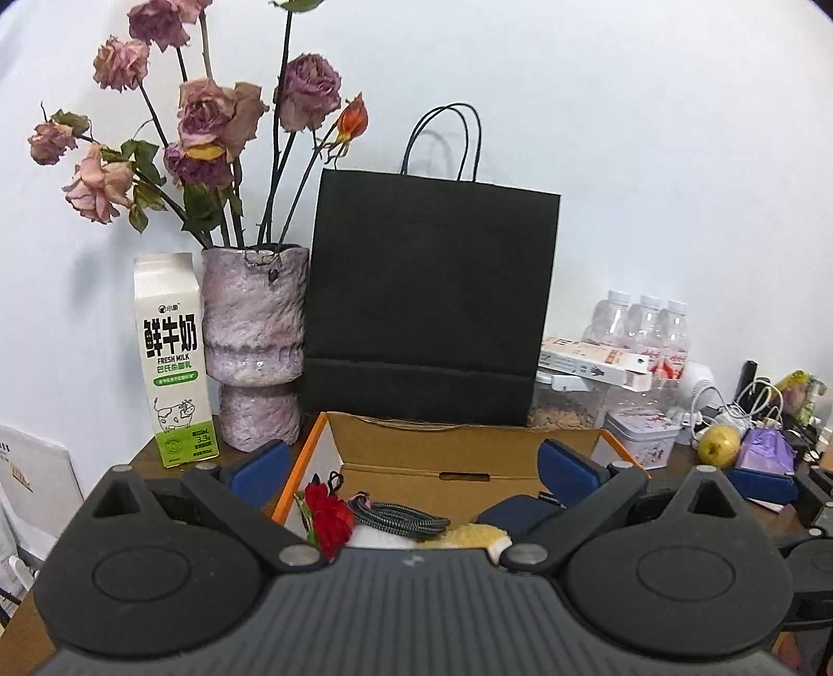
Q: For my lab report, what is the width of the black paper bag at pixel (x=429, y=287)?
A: About 248 mm.
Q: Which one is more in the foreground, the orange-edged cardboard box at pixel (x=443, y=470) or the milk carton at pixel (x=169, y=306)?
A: The milk carton.
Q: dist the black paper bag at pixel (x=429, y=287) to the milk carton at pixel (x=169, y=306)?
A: About 266 mm.
